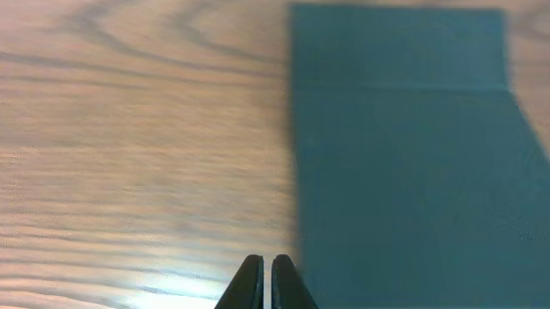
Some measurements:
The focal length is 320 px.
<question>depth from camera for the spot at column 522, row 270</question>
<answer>~0.202 metres.</answer>
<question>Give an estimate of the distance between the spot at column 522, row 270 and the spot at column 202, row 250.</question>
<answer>~0.222 metres.</answer>
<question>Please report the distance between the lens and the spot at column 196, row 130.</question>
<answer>~0.276 metres.</answer>
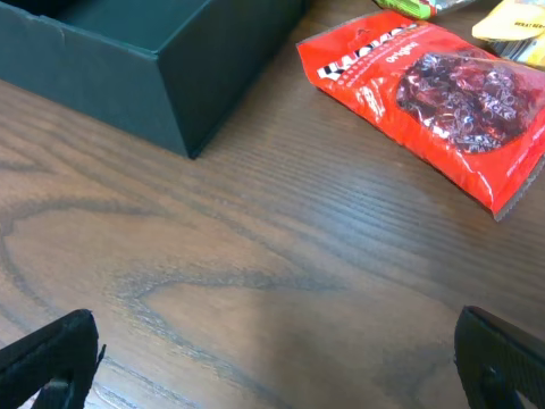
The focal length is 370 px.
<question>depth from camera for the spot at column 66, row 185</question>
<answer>~0.228 metres.</answer>
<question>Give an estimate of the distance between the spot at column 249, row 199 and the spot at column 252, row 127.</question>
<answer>~0.057 metres.</answer>
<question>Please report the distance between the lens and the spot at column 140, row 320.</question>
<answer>~0.186 metres.</answer>
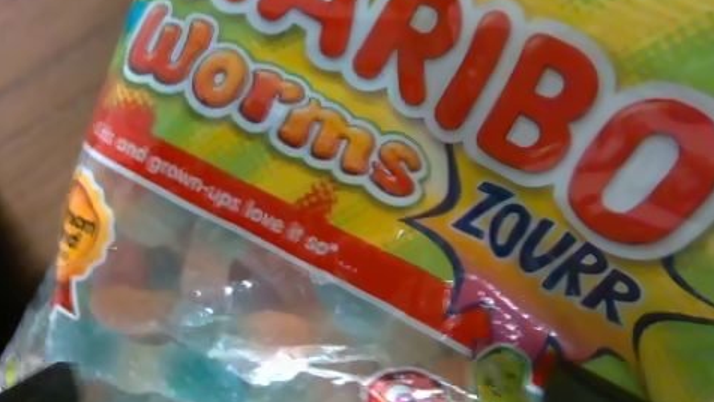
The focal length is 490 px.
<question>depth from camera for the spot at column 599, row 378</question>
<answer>~0.086 metres.</answer>
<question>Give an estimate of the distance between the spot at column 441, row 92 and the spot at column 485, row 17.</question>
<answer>~0.014 metres.</answer>
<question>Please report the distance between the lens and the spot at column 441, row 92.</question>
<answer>~0.088 metres.</answer>
